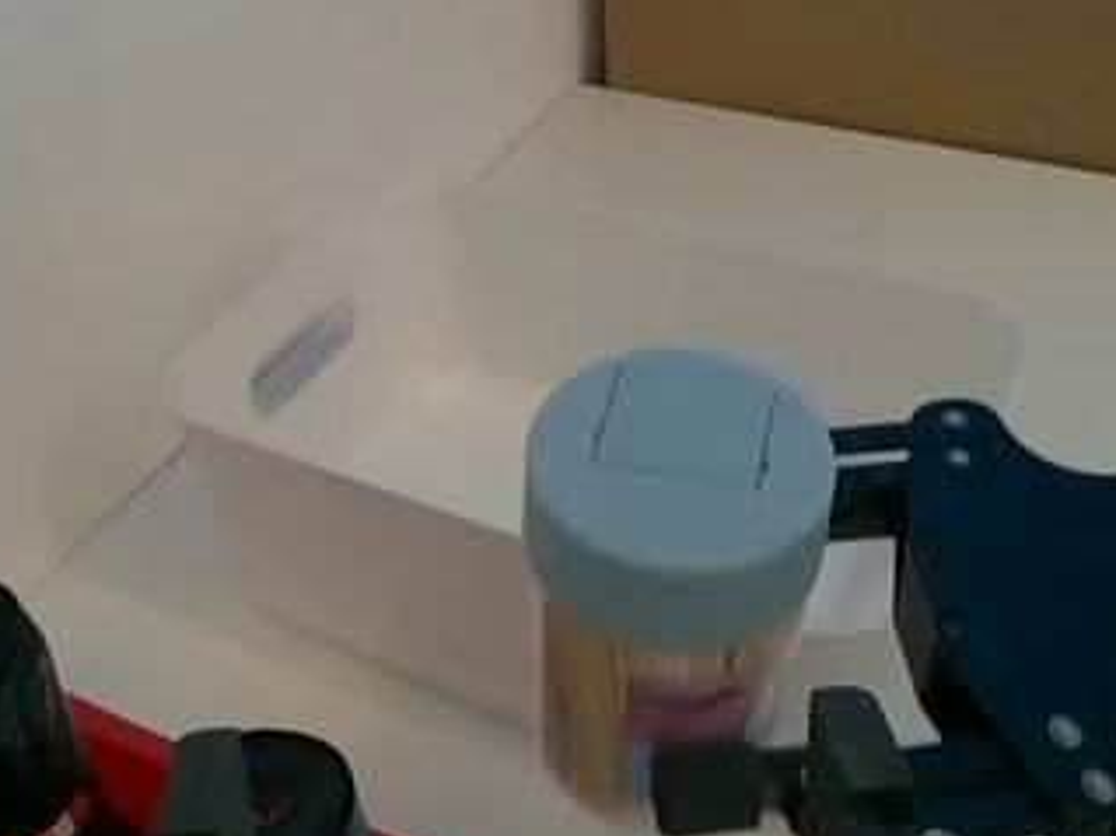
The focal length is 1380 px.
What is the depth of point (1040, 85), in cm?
82.5
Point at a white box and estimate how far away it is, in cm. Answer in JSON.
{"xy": [362, 407], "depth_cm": 66.2}
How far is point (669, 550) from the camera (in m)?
0.217
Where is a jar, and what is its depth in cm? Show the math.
Location: (680, 463)
Opposite edges: (680, 351), (680, 743)
Span in the image = 743 - 351 = 392 px
True span ≈ 6.8 cm
Distance = focal length * true span / span in the image = 1380 * 6.8 / 392 = 23.9 cm
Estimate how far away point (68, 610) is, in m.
0.608
